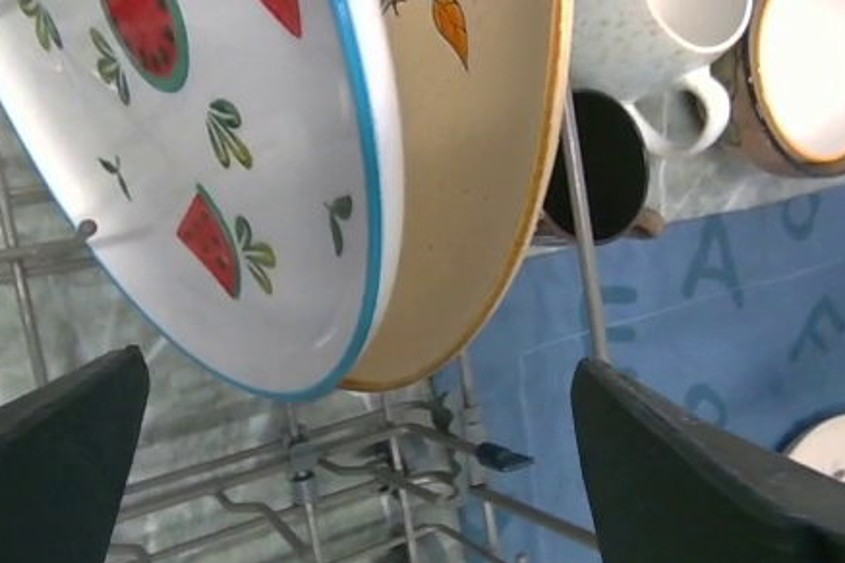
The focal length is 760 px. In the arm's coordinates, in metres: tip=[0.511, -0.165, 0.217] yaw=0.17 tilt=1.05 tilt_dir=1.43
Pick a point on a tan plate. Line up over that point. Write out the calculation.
Tan plate: at (476, 86)
Going straight down, the gripper lands at: (282, 368)
Offset right in the image ≈ 0.028 m
Offset up in the image ≈ 0.063 m
Image right, in the arm's axes = (cos(yaw), sin(yaw)) = (cos(0.17), sin(0.17)) = (0.986, 0.169)
Image up, in the arm's axes = (-sin(yaw), cos(yaw)) = (-0.169, 0.986)
Move = offset right × image right + offset up × image up = 0.028 × (0.986, 0.169) + 0.063 × (-0.169, 0.986) = (0.017, 0.067) m
Target = tip + move = (0.511, -0.165) + (0.017, 0.067) = (0.528, -0.098) m
Length of the move = √(0.017² + 0.067²) = 0.069 m
Lined up before moving (within 0.02 m)? 0.069 ≥ 0.02, so no
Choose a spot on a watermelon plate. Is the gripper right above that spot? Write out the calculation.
Watermelon plate: at (159, 68)
Going straight down, the gripper lands at: (282, 368)
Offset right in the image ≈ -0.031 m
Offset up in the image ≈ 0.073 m
Image right, in the arm's axes = (cos(yaw), sin(yaw)) = (cos(0.17), sin(0.17)) = (0.986, 0.169)
Image up, in the arm's axes = (-sin(yaw), cos(yaw)) = (-0.169, 0.986)
Move = offset right × image right + offset up × image up = -0.031 × (0.986, 0.169) + 0.073 × (-0.169, 0.986) = (-0.043, 0.067) m
Target = tip + move = (0.511, -0.165) + (-0.043, 0.067) = (0.468, -0.098) m
Length of the move = √((-0.043)² + 0.067²) = 0.080 m
Lined up (within 0.02 m)? 0.080 ≥ 0.02, so no
